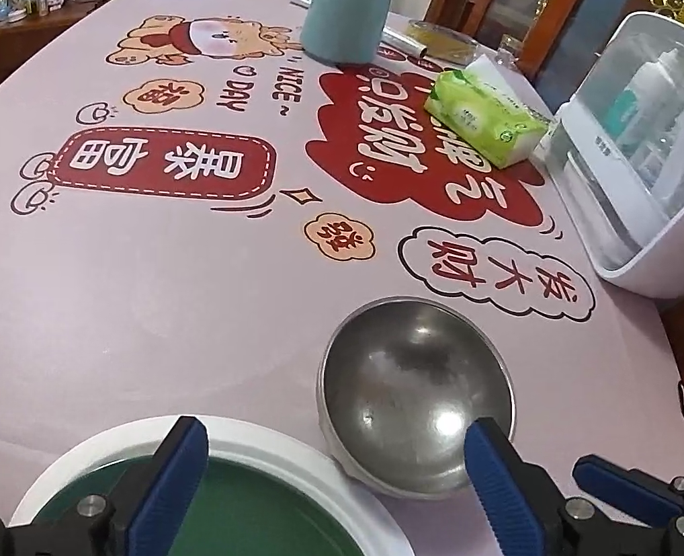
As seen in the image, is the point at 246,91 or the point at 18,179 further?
the point at 246,91

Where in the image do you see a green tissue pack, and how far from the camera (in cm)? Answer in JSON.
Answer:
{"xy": [481, 119], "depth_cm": 44.3}

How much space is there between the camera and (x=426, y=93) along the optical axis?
0.546 metres

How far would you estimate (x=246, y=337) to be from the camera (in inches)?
10.03

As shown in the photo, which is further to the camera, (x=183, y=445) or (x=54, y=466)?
(x=54, y=466)

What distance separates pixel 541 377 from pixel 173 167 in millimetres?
354

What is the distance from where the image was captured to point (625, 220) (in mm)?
344

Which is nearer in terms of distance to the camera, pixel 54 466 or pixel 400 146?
pixel 54 466

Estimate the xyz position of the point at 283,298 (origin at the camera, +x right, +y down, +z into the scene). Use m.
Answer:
(-0.039, 0.014, 0.280)

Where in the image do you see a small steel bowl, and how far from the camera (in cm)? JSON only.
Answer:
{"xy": [415, 390], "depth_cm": 22.0}

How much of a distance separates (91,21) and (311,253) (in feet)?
2.040

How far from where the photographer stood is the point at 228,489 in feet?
0.549

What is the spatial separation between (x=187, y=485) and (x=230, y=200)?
26.0 centimetres

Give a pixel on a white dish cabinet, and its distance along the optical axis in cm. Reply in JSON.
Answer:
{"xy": [670, 163], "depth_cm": 29.8}

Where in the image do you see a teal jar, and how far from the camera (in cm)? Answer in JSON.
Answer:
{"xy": [345, 17], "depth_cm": 46.9}

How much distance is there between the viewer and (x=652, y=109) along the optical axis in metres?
0.348

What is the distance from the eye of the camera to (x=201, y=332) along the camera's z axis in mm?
248

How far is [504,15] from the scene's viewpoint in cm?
99.5

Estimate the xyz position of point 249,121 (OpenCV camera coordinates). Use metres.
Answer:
(-0.093, -0.161, 0.395)

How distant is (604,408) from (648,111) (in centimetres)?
33.8

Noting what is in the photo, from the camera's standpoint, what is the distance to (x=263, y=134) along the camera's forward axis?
38.6 cm
